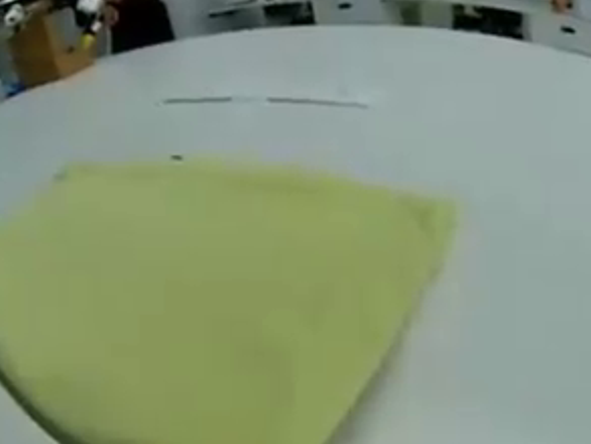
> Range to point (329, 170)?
roughly 12.7 inches
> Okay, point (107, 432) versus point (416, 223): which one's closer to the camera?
point (107, 432)
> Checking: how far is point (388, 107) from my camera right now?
roughly 17.1 inches
